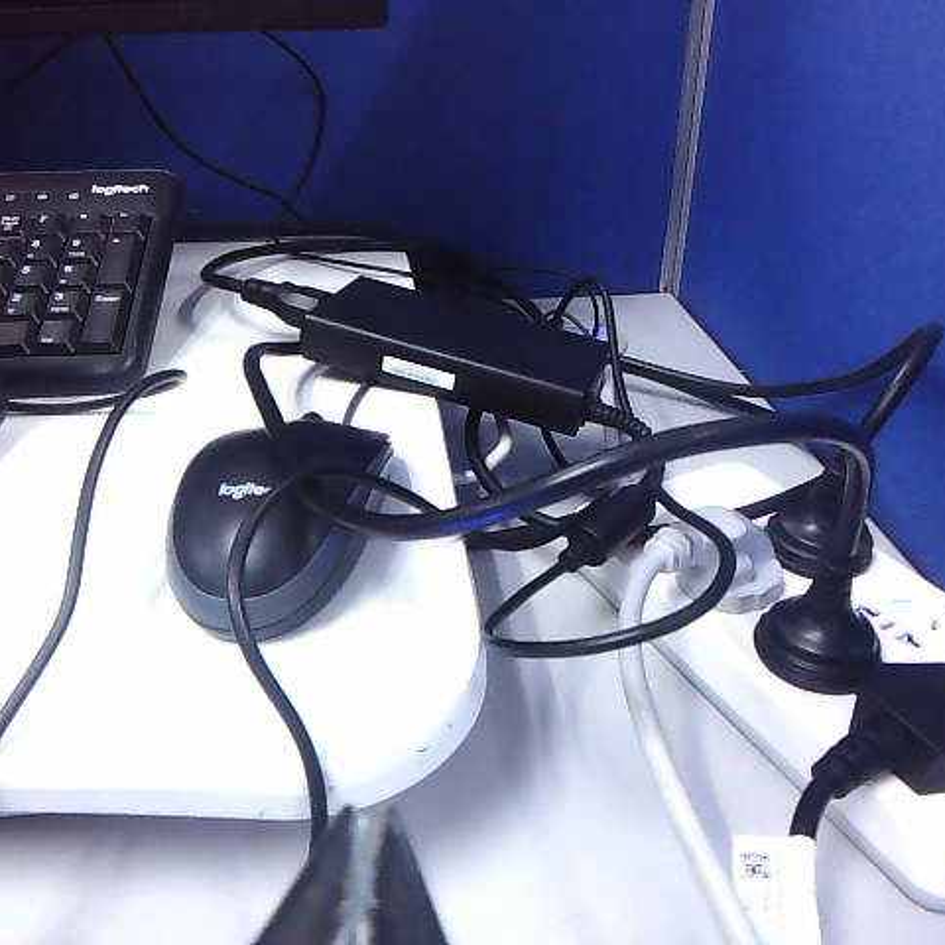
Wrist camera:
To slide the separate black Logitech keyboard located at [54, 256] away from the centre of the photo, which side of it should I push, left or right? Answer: right
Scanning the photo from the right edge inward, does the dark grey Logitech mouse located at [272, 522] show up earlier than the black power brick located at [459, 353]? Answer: no
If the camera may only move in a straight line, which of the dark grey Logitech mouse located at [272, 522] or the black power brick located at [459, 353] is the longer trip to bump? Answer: the black power brick
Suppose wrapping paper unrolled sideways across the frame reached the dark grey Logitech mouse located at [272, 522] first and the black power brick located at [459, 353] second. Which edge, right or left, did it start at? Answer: left
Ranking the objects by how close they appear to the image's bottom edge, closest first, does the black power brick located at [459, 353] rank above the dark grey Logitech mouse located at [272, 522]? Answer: no
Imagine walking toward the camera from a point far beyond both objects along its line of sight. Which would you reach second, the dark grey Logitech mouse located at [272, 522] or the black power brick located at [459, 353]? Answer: the dark grey Logitech mouse
